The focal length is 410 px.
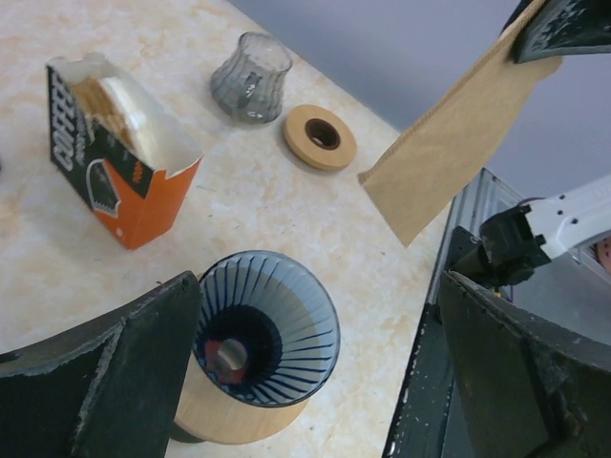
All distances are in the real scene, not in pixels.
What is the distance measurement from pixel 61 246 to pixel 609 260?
98.3 centimetres

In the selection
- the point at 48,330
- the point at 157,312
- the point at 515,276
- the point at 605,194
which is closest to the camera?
the point at 157,312

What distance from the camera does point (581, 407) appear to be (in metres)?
0.065

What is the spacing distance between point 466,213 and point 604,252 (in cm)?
38.0

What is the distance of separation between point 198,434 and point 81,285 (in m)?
0.221

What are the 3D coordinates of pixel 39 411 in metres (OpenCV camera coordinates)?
(-0.042, 0.029, 0.065)

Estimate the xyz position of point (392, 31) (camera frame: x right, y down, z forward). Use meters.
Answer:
(0.156, -0.353, 0.729)

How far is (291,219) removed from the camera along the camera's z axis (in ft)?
1.806

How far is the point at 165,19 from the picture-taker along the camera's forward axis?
640mm

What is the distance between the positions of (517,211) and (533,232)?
0.036m

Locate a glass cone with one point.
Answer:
(251, 66)

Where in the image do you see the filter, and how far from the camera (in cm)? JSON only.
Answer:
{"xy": [456, 134], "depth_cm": 17.8}

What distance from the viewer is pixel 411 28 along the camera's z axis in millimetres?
712

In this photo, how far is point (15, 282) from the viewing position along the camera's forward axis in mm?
373

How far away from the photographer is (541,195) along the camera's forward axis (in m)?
0.822

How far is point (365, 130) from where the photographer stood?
727 mm

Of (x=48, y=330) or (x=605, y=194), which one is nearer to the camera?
(x=48, y=330)

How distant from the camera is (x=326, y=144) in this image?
64.1 cm

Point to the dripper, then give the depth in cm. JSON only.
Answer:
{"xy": [275, 320], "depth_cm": 29.8}

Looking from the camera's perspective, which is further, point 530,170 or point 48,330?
point 530,170
